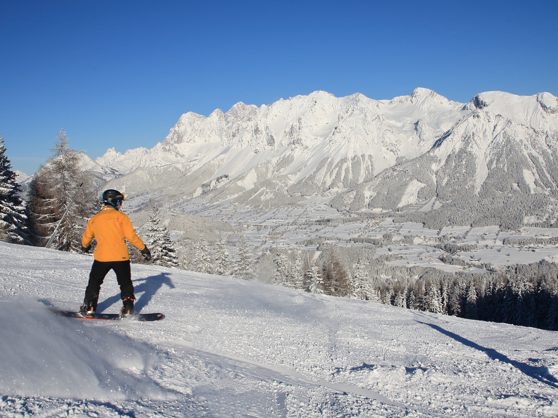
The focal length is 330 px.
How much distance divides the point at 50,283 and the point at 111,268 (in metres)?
2.71

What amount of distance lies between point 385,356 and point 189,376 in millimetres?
3147

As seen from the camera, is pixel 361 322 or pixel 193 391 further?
pixel 361 322

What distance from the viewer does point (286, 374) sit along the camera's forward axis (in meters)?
4.18

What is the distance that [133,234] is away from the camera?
19.0ft

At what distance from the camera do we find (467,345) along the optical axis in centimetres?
636

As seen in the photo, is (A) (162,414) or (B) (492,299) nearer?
(A) (162,414)

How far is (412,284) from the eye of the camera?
63.5 m

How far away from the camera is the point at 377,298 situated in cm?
3803

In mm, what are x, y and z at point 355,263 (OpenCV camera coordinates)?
(9269, 6628, 39233)

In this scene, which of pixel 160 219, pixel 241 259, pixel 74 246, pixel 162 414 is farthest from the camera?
pixel 241 259

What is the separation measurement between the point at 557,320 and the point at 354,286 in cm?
2254

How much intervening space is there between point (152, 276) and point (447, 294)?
48456 mm

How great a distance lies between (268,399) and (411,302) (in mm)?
51515

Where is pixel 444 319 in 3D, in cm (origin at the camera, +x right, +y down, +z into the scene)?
(472, 317, 929)

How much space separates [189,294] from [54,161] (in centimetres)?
1996

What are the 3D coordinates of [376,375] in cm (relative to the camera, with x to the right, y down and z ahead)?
(128, 221, 430)

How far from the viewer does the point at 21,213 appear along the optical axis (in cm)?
2357

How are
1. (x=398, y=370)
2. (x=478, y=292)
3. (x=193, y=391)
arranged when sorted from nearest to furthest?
1. (x=193, y=391)
2. (x=398, y=370)
3. (x=478, y=292)

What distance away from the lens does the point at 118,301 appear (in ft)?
22.6

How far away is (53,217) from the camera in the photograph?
79.2 feet

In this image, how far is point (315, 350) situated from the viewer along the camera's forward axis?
518cm

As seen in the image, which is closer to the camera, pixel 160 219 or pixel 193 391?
pixel 193 391
